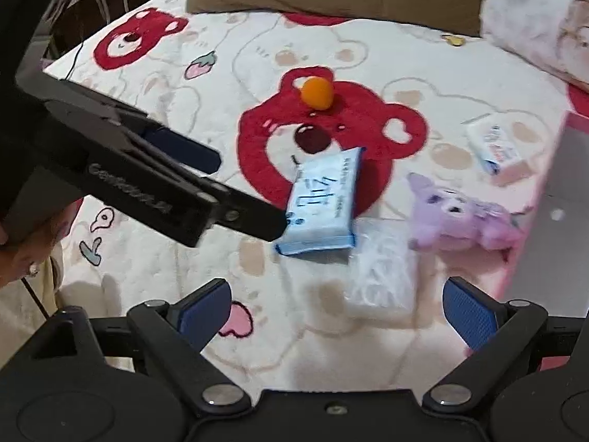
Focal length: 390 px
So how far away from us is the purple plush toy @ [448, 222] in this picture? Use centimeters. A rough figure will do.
31
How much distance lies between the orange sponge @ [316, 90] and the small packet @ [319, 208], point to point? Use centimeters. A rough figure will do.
18
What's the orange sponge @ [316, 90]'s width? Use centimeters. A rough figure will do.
4
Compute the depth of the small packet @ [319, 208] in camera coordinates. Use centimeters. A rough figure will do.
36
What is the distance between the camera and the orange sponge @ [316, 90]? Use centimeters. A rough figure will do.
47
